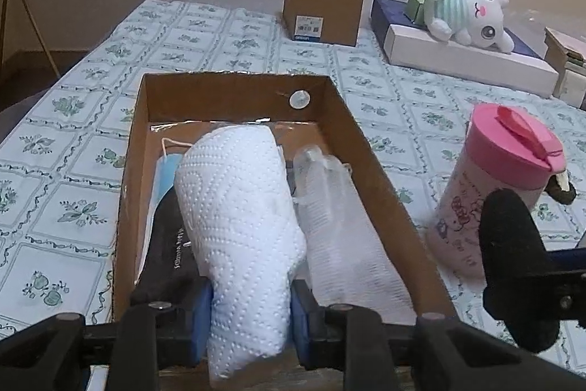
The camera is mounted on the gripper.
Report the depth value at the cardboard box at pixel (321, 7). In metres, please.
0.701

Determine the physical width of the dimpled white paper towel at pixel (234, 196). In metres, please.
0.042

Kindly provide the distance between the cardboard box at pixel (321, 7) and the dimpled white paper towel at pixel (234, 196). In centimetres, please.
63.7

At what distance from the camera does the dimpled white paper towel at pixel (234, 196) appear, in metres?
0.167

